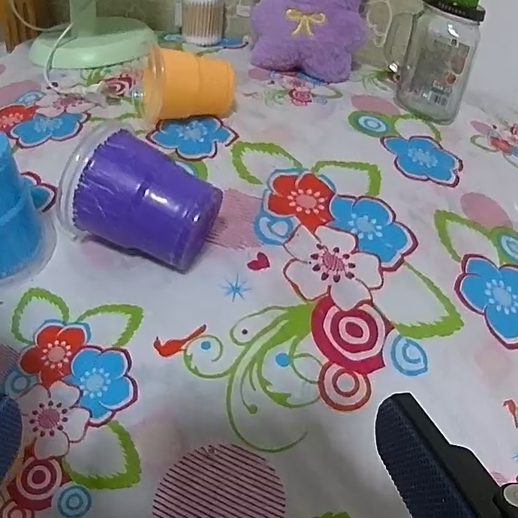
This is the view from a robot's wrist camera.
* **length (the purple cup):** 91 mm.
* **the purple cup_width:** 61 mm.
